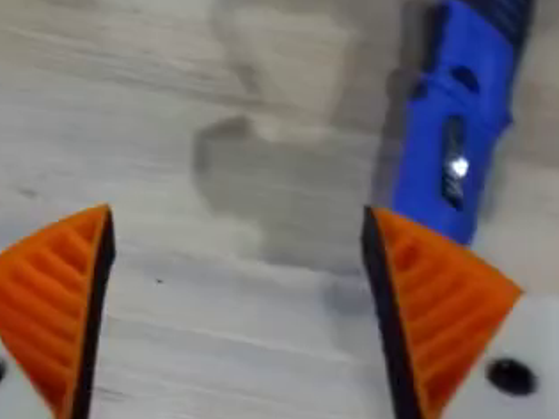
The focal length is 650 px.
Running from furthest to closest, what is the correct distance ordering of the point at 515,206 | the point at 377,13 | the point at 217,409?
the point at 217,409 → the point at 515,206 → the point at 377,13

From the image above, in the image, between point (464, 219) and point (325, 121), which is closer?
point (464, 219)

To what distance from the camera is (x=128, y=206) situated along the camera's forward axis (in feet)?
1.282

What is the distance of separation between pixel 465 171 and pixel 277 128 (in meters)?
0.107

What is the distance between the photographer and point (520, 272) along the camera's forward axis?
0.401 m

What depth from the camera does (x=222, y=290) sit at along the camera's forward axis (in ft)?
1.327

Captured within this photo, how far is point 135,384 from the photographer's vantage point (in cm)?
42.2

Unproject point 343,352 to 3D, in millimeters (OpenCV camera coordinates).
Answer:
(40, 91, 415)

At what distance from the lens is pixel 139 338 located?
0.413 meters

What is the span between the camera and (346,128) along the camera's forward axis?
0.379 m

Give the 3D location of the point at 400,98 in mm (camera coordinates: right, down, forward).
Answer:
(68, -63, 374)

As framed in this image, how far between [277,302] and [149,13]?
0.189 metres

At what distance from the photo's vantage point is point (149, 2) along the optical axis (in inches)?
14.19

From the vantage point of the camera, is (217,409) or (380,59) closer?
(380,59)

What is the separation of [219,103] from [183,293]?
0.121 metres

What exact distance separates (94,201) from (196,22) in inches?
4.86

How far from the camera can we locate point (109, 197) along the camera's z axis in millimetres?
389

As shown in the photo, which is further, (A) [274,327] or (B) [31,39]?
(A) [274,327]

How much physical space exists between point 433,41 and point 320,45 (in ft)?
0.207

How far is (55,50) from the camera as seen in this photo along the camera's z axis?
1.204ft

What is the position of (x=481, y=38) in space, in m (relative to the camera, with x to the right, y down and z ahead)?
(0.100, -0.085, 0.329)

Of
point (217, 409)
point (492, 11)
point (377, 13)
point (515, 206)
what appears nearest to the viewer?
point (492, 11)

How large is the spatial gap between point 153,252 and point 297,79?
13.7 centimetres
